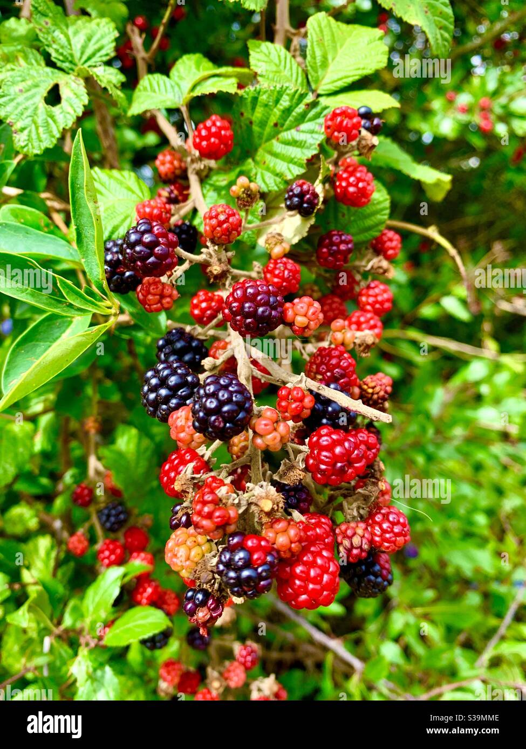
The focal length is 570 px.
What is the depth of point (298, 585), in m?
0.182
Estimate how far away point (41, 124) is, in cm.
23.8
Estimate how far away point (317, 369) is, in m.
0.206
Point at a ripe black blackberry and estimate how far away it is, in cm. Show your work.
Position in the image: (247, 564)
Edge pixels: (242, 533), (252, 597)
Span in pixels = sqrt((252 - 242)^2 + (597 - 533)^2) = 65 px
Actual span ≈ 1.9 cm
Distance = focal length * actual span / span in pixels = 570 * 1.9 / 65 = 16.7 cm
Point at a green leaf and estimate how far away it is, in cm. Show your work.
Position in the image: (87, 216)
Edge pixels: (78, 131), (103, 296)
Span in pixels = sqrt((103 - 78)^2 + (296 - 131)^2) = 167 px
Actual span ≈ 5.5 cm
Distance = focal length * actual span / span in pixels = 570 * 5.5 / 167 = 18.8 cm
